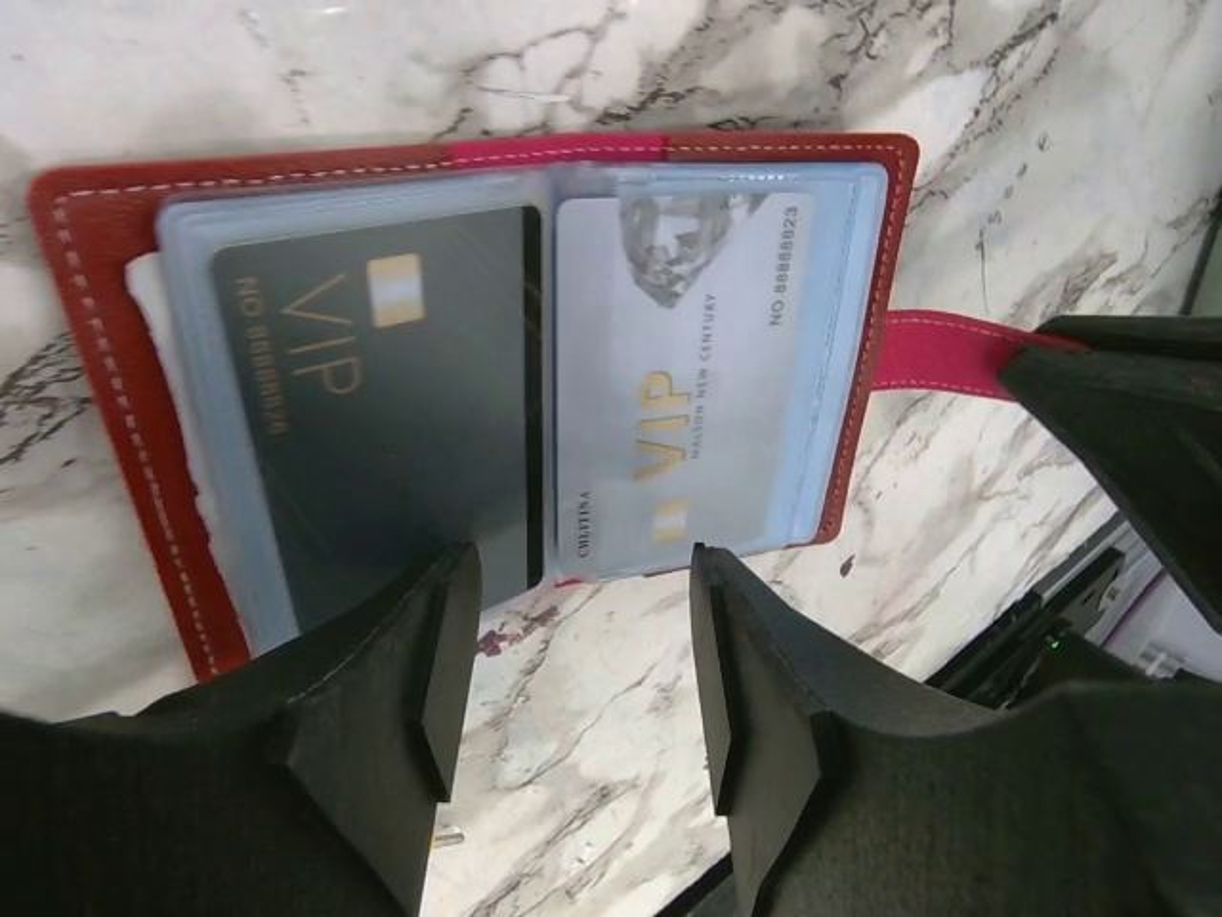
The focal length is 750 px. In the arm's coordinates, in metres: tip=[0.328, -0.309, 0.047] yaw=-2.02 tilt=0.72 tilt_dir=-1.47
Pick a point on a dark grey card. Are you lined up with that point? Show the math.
Dark grey card: at (388, 352)
Spot straight below the gripper: (535, 521)
Offset right in the image ≈ -0.027 m
Offset up in the image ≈ 0.046 m
Image right, in the arm's axes = (cos(yaw), sin(yaw)) = (cos(-2.02), sin(-2.02)) = (-0.434, -0.901)
Image up, in the arm's axes = (-sin(yaw), cos(yaw)) = (0.901, -0.434)
Move = offset right · image right + offset up · image up = -0.027 · (-0.434, -0.901) + 0.046 · (0.901, -0.434) = (0.053, 0.004) m
Goal = tip + move = (0.328, -0.309) + (0.053, 0.004) = (0.381, -0.305) m
Distance to move = √(0.053² + 0.004²) = 0.053 m
Lined up (within 0.02 m)? 0.053 ≥ 0.02, so no
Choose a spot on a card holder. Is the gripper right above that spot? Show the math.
Card holder: at (96, 214)
Spot straight below the gripper: (535, 521)
Offset right in the image ≈ -0.060 m
Offset up in the image ≈ 0.072 m
Image right, in the arm's axes = (cos(yaw), sin(yaw)) = (cos(-2.02), sin(-2.02)) = (-0.434, -0.901)
Image up, in the arm's axes = (-sin(yaw), cos(yaw)) = (0.901, -0.434)
Move = offset right · image right + offset up · image up = -0.060 · (-0.434, -0.901) + 0.072 · (0.901, -0.434) = (0.091, 0.023) m
Goal = tip + move = (0.328, -0.309) + (0.091, 0.023) = (0.419, -0.286) m
Distance to move = √(0.091² + 0.023²) = 0.094 m
Lined up (within 0.02 m)? 0.094 ≥ 0.02, so no
